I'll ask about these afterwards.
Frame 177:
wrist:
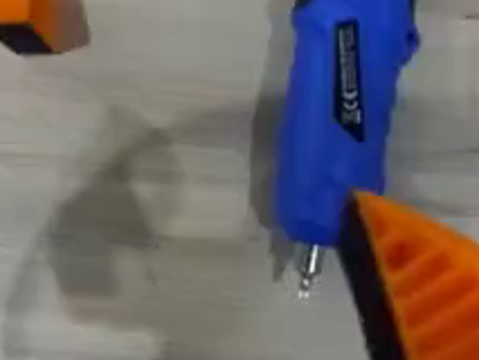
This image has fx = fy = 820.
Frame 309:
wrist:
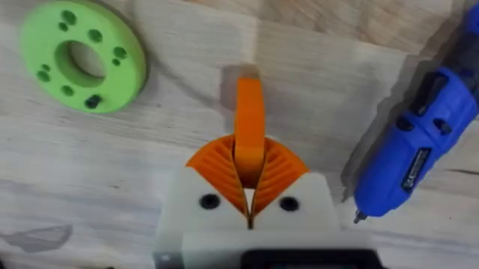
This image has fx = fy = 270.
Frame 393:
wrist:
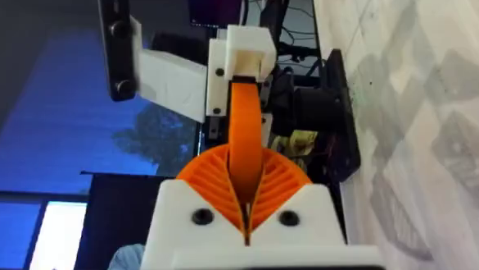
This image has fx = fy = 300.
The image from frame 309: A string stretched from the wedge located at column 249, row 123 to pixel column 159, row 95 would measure 10 cm.
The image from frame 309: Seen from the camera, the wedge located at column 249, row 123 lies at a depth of 19 cm.
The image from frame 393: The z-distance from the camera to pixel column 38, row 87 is 233 cm.
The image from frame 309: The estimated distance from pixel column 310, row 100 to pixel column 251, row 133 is 9 cm.
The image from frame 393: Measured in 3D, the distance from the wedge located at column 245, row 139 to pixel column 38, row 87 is 269 cm.
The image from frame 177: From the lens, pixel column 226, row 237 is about 39 cm away.
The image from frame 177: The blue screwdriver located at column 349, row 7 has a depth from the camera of 36 cm.
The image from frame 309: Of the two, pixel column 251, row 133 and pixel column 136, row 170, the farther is pixel column 136, row 170.
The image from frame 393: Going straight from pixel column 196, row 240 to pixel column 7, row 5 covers 330 cm.
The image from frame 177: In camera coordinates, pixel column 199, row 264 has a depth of 39 cm.
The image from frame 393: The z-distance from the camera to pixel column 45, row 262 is 196 cm.
